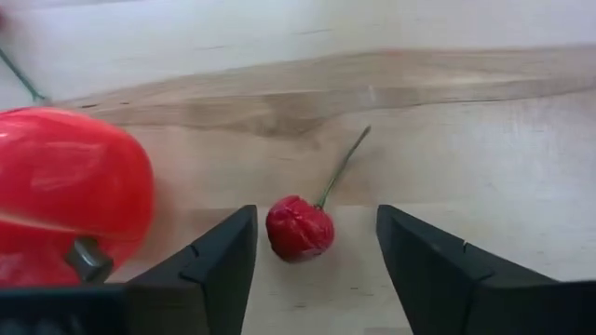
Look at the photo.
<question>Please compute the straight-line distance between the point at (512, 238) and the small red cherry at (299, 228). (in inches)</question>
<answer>~3.1 in</answer>
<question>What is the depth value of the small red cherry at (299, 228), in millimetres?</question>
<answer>~95 mm</answer>
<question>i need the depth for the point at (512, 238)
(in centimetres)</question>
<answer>~10.7 cm</answer>
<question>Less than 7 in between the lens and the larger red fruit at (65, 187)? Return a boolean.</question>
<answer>True</answer>
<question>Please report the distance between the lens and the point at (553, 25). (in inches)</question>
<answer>~4.4 in</answer>
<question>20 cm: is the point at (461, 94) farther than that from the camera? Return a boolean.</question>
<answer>False</answer>
